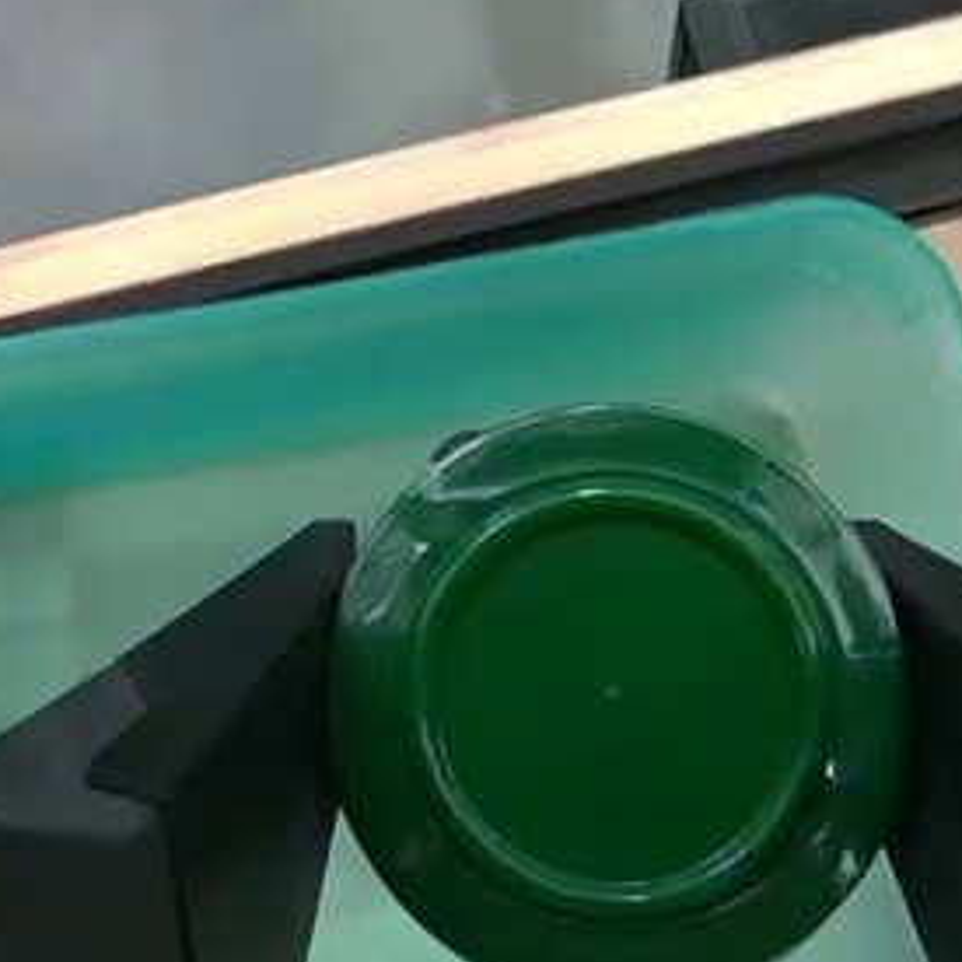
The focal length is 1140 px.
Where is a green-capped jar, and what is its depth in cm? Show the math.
Location: (620, 673)
Edge pixels: (330, 696), (904, 696)
Apparent span = 904 − 330 = 574 px
Physical span ≈ 4.3 cm
Distance = focal length × physical span / apparent span = 1140 × 4.3 / 574 = 8.5 cm
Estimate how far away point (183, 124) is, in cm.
115.5
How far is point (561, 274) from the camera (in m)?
0.159
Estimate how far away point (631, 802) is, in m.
0.083
